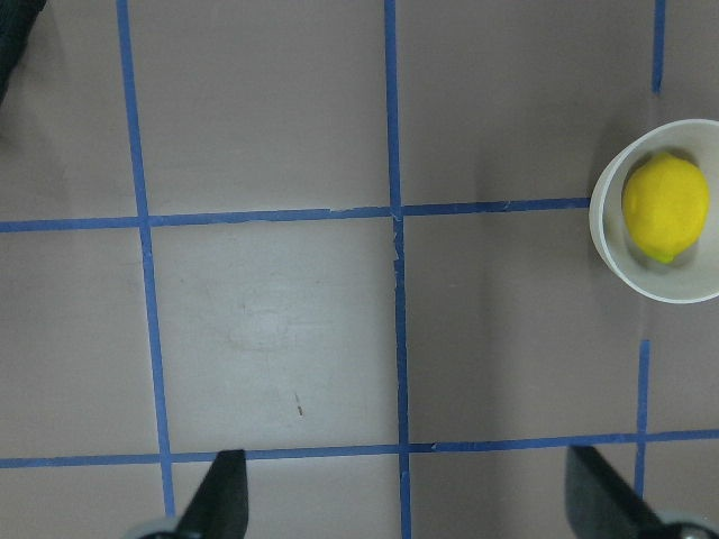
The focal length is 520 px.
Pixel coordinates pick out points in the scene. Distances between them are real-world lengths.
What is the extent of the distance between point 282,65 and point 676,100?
0.366m

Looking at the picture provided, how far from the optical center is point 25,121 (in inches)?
18.78

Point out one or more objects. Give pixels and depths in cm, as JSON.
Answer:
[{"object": "lemon", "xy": [665, 207], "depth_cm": 43.8}, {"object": "bowl", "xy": [607, 254], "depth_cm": 43.5}]

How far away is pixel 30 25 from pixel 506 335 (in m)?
0.523

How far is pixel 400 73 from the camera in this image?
47.4 cm

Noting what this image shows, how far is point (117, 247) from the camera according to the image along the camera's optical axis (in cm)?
49.5

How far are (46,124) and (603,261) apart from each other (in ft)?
1.695

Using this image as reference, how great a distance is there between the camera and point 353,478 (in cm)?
53.0

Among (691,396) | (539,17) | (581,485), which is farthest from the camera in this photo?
(691,396)

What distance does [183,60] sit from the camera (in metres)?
0.471

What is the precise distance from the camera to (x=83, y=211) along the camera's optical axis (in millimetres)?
490

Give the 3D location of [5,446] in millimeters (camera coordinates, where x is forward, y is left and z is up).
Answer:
(522, 360, -176)

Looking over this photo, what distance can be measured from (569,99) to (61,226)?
1.604 feet

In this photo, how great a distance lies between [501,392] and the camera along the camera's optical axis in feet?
1.701

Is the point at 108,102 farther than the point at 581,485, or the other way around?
the point at 108,102

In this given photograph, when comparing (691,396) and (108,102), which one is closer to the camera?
(108,102)

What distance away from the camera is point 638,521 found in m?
0.109

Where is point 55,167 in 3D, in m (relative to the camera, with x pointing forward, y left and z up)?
(0.483, 0.285, 0.097)
